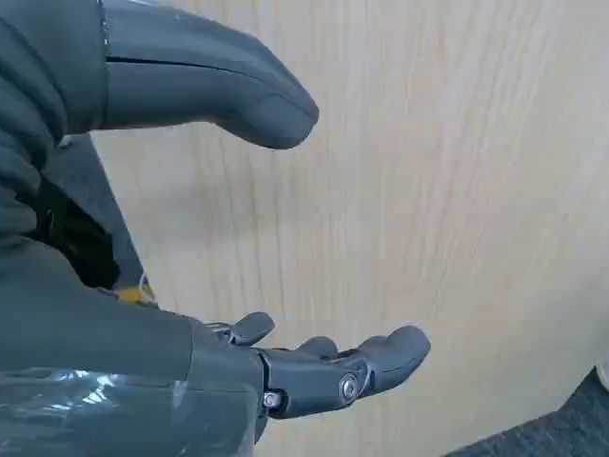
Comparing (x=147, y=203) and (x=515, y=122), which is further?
(x=515, y=122)

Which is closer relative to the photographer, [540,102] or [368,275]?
[540,102]

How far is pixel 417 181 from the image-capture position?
0.923 ft

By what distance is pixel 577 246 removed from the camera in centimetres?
40.3

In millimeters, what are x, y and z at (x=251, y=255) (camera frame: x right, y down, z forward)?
(-35, 18, 276)

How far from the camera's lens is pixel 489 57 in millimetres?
240

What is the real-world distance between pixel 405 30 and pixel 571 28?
0.379 ft

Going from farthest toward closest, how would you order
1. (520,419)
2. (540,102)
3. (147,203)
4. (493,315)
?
(520,419) → (493,315) → (540,102) → (147,203)

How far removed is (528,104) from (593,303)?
0.357m

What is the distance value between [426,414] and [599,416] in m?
0.429

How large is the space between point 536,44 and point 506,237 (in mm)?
168

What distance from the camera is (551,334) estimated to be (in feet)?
1.697

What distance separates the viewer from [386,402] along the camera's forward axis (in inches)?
19.04

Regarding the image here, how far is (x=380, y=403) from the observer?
0.480 meters

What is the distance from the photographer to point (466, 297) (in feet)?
1.297

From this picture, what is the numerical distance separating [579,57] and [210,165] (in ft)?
0.805

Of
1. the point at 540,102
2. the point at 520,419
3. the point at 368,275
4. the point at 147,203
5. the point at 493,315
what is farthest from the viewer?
the point at 520,419

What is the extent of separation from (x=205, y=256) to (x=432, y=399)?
40.3cm

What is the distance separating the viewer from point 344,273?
31.6 cm

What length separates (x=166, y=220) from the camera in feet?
0.784

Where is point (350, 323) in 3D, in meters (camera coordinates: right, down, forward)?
(0.041, 0.083, 0.360)

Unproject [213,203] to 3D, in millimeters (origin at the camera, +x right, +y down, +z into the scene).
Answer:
(-53, -15, 242)

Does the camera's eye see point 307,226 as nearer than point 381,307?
Yes
